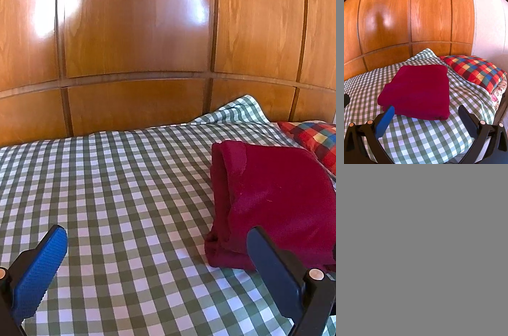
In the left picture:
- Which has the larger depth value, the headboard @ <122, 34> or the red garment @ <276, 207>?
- The headboard
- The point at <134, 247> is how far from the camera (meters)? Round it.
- ~0.27m
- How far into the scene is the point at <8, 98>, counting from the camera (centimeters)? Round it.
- ~44cm
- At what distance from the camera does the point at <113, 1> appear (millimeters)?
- ~399mm
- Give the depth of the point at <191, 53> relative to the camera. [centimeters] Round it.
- ~53cm
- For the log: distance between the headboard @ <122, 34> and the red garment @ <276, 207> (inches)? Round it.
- ~19in
